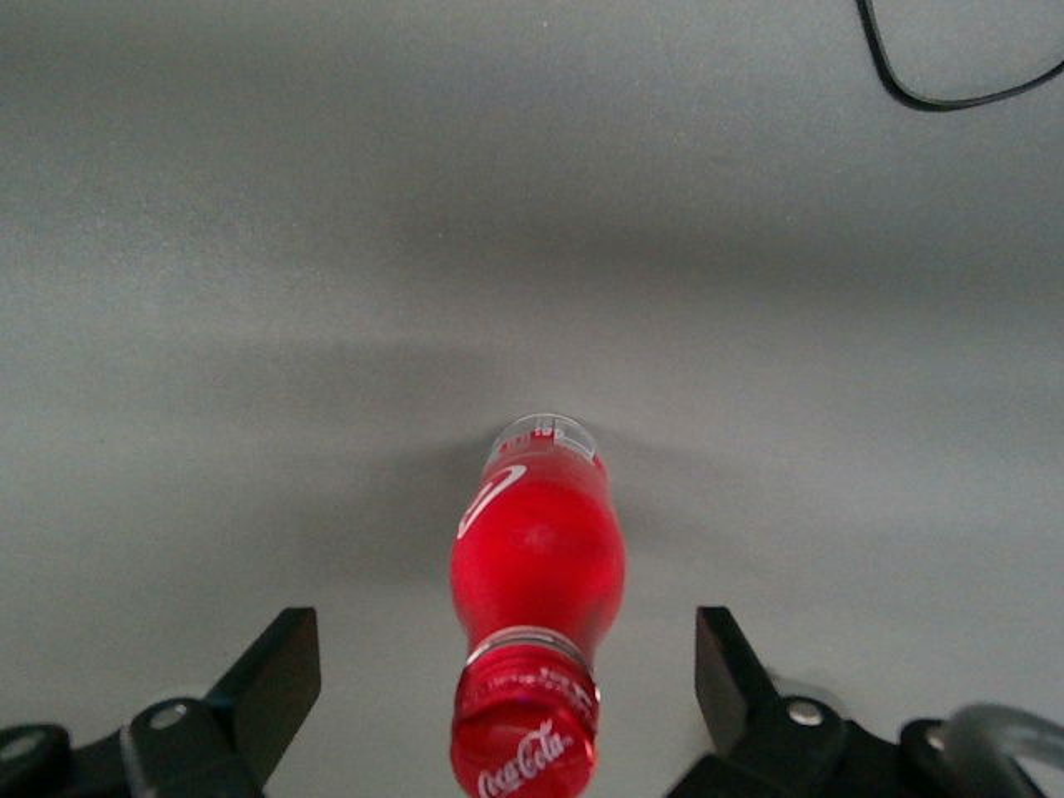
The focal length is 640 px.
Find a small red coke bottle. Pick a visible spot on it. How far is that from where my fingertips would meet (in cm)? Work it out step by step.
Where the fingertips would meet: pixel (499, 620), depth: about 15.5 cm
Small red coke bottle: pixel (537, 561), depth: about 15.5 cm
Forward = object depth - fingertip depth = 15.5 - 15.5 = 0.0 cm
Right of the fingertips: about 0.9 cm
Down from the fingertips: about -1.4 cm
Distance = sqrt(forward^2 + right^2 + down^2) = sqrt(0.0^2 + 0.9^2 + (-1.4)^2) = 1.7 cm
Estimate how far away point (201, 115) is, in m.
0.268
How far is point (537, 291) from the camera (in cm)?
27.8
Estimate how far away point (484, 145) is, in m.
0.268
